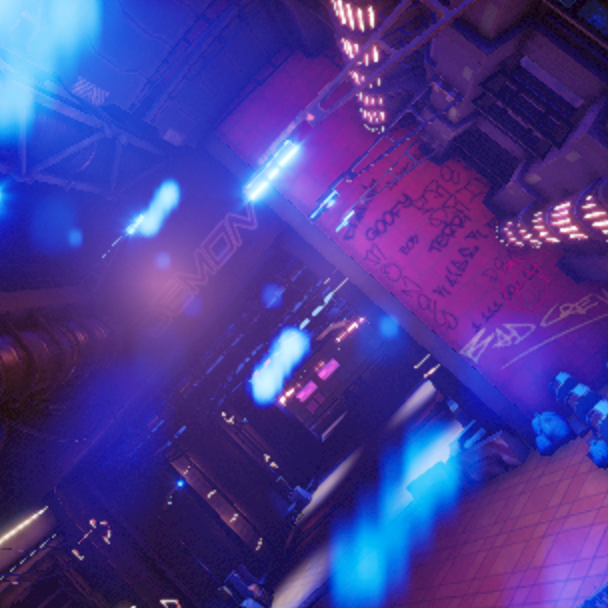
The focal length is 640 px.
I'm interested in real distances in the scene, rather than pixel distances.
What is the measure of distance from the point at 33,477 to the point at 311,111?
20.7m

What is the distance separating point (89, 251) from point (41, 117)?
26.7 feet

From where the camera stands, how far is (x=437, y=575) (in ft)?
55.2

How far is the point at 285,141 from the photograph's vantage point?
6456 millimetres

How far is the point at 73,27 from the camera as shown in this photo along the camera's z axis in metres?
10.1

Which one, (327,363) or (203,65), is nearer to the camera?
(203,65)

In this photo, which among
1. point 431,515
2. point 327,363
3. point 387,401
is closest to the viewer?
point 431,515

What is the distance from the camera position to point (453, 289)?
1835 centimetres

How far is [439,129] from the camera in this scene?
13.9m

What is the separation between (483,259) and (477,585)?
8.10 meters

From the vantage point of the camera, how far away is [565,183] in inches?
441

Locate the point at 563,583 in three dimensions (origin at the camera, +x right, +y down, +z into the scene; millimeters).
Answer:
(4480, 4934, 12469)

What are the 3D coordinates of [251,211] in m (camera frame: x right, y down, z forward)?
(-1.84, -3.08, 20.86)

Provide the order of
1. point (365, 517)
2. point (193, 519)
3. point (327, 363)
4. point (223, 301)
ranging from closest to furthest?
point (223, 301) → point (365, 517) → point (193, 519) → point (327, 363)

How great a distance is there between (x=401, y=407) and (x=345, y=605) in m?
19.4

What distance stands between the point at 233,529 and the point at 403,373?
70.7ft

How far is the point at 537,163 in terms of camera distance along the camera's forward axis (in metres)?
12.3

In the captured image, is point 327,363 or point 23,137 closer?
point 23,137

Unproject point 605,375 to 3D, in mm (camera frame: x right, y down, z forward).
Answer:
(7593, 1778, 18015)

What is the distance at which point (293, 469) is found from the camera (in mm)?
42996

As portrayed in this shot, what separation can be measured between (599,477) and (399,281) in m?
6.77

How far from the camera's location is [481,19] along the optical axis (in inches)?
306
